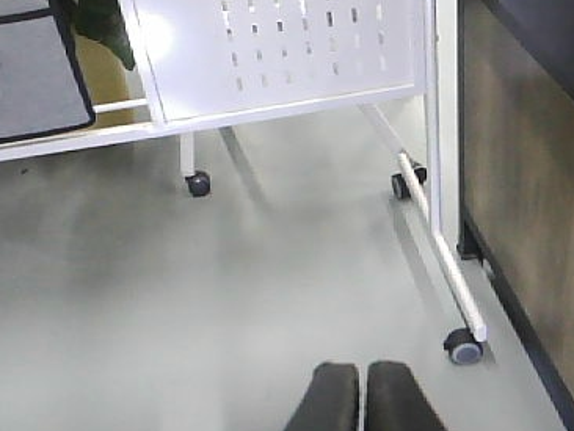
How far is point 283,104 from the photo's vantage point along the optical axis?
1.337 m

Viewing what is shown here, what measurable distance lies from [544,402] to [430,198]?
44.9cm

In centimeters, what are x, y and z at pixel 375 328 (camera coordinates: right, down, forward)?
(16.7, 21.4, 145.5)

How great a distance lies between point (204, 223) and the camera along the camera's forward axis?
5.933ft

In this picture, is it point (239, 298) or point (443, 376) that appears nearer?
point (443, 376)

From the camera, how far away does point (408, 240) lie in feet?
5.452

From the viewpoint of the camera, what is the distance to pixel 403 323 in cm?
145.3

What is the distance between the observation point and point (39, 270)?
1729 millimetres

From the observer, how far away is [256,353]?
1438 millimetres

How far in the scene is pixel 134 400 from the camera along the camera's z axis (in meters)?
1.382

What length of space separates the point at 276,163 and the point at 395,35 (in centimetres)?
75.3

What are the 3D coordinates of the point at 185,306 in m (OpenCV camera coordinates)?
(-0.200, 0.182, 1.574)

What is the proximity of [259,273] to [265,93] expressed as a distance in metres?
0.452

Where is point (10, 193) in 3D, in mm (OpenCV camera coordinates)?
(-682, -54, 2013)

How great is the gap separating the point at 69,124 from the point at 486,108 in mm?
679

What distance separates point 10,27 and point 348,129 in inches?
41.64

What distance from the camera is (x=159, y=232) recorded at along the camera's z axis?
5.904 ft

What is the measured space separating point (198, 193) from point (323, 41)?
72.2 centimetres

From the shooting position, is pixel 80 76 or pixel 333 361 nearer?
pixel 80 76

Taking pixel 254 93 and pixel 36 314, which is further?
pixel 36 314

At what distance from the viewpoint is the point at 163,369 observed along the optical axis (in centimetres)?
143.8

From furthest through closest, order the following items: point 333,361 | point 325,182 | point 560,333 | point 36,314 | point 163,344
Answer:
point 325,182 → point 36,314 → point 163,344 → point 333,361 → point 560,333

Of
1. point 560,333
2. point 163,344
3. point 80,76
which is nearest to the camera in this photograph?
point 560,333
